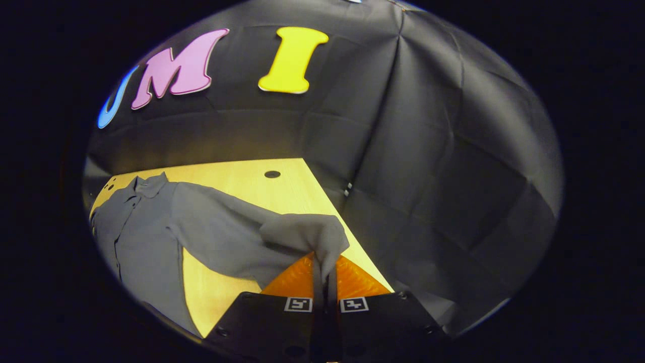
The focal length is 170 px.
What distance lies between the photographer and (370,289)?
77 mm

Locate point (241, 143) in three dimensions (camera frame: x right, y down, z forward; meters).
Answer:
(-0.294, -0.170, 0.513)

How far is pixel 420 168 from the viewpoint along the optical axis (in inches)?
18.15

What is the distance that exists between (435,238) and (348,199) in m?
0.406

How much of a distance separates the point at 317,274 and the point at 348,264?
1.15 inches

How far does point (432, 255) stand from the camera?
445 millimetres

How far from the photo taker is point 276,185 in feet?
1.496

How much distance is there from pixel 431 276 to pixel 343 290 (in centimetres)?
64.4

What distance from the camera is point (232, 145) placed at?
50.0 centimetres

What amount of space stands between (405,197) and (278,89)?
585 mm

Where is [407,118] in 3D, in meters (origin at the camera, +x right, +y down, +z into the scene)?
(0.289, -0.259, 0.455)

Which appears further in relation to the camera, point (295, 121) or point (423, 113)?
point (295, 121)

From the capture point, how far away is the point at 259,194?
402mm

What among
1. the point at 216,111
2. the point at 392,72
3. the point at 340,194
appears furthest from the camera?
the point at 340,194

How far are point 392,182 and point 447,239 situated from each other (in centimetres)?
31.5

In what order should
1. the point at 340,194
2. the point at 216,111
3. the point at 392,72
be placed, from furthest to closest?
the point at 340,194 > the point at 392,72 > the point at 216,111

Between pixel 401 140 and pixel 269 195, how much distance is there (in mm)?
466

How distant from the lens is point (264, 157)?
1.953 ft

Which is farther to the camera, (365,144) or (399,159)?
(365,144)

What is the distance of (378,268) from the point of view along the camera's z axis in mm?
621

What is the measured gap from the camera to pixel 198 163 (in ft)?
1.599

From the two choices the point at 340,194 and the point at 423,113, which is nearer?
the point at 423,113

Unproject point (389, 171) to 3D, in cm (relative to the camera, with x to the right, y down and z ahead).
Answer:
(23.6, -5.6, 54.4)
